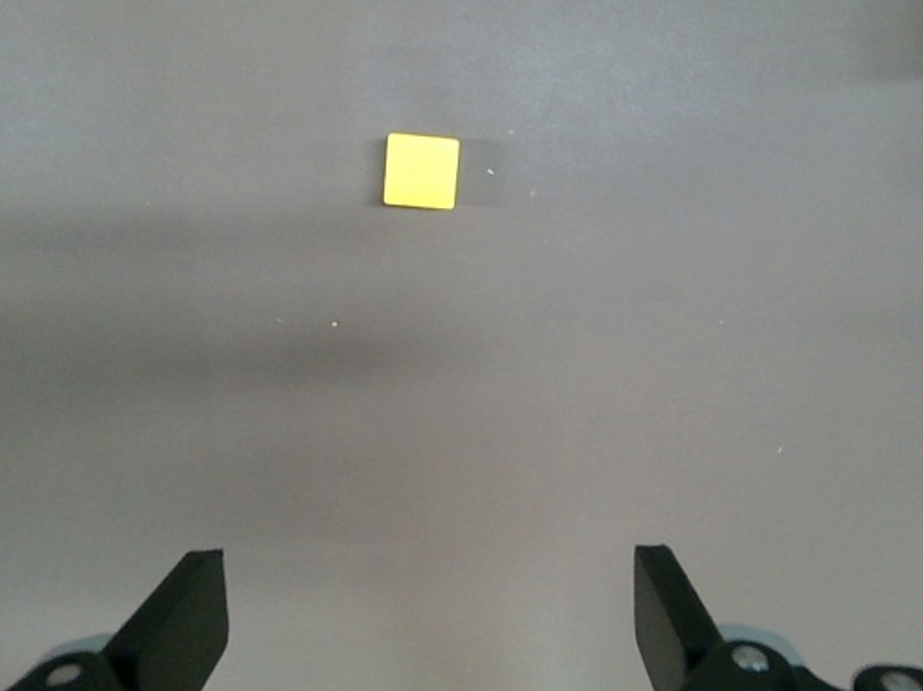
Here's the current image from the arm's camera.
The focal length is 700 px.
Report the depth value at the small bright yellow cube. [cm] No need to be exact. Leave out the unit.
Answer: 48
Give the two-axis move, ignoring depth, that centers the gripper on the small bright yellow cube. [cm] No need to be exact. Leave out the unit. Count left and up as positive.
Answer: (2, 12)
